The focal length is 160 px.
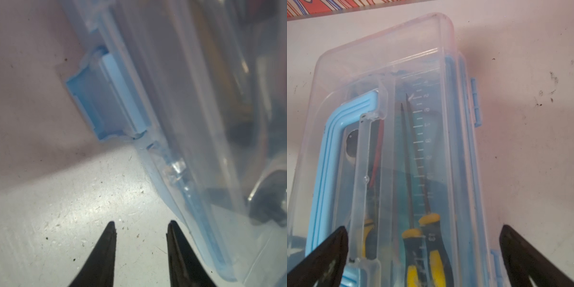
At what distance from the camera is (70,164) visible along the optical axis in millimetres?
128

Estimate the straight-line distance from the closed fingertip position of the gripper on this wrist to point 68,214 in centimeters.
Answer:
7.3

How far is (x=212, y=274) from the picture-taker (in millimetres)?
233

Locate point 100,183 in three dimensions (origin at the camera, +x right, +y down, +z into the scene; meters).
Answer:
(-0.038, 0.033, 0.141)

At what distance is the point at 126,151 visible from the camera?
14.5 centimetres

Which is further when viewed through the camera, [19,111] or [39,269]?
[39,269]

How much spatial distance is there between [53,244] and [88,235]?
0.092 feet

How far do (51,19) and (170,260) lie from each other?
158 mm

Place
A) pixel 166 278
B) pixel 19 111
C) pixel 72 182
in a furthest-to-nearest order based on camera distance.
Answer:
pixel 166 278 > pixel 72 182 > pixel 19 111

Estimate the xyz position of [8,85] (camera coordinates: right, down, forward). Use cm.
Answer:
(-8.9, -3.6, 10.3)

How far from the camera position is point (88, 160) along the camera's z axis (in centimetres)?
13.4

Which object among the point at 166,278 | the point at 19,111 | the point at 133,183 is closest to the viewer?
the point at 19,111

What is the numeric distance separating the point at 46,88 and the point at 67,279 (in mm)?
154

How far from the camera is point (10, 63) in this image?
10.2 cm

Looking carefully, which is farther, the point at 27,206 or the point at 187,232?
the point at 187,232

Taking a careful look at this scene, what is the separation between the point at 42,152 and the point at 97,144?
0.135 feet

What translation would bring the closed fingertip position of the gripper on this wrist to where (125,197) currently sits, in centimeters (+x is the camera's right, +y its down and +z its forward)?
(-1.5, -0.1, 5.9)

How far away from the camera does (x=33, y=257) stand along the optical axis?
129mm

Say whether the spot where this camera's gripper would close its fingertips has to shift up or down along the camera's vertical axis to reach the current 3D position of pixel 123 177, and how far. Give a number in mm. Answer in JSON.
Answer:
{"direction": "up", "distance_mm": 21}

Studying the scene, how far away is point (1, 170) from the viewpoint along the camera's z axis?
11.0 cm

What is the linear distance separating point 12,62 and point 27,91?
0.059 feet

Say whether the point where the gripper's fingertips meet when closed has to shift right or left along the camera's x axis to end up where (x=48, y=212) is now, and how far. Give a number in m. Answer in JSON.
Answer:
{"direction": "left", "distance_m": 0.074}

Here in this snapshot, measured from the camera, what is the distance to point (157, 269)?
0.186m

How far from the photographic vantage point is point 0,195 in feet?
0.369

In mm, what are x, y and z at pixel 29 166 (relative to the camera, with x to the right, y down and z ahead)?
(-84, 16, 117)

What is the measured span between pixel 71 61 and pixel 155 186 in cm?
12.7
